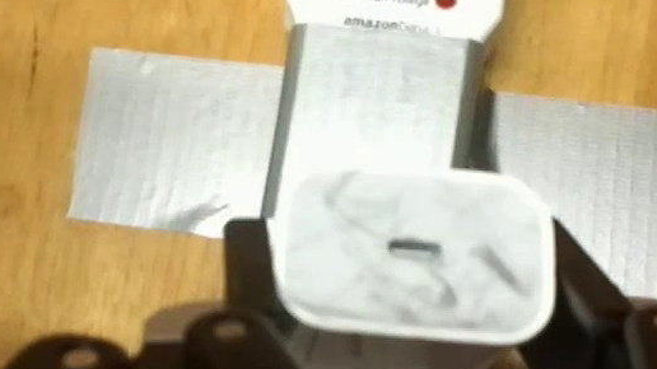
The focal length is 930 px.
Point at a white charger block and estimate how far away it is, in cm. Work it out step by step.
Location: (411, 250)
Opposite edges: (273, 257), (554, 257)
Size in the image = 554 − 273 = 281 px
Physical size ≈ 4.2 cm
Depth = focal length × physical size / size in the image = 930 × 4.2 / 281 = 13.9 cm
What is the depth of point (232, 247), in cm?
15.4
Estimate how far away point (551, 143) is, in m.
0.230
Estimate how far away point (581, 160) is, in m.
0.228
